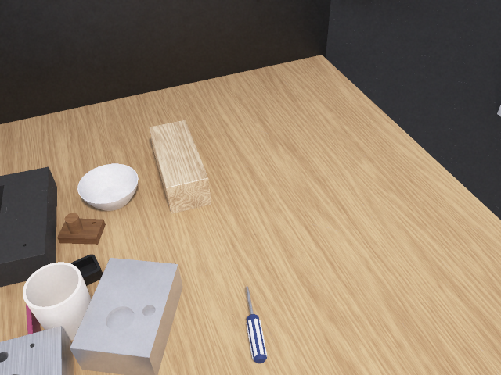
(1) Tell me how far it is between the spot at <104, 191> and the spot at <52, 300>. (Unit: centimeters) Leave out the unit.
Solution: 24.6
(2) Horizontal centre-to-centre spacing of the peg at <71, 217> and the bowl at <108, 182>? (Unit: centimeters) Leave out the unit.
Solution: 9.5
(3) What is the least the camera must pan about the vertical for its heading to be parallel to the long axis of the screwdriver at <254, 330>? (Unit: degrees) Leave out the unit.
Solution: 8
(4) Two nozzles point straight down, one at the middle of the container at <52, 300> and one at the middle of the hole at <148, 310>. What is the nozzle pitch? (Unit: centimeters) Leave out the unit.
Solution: 12.9
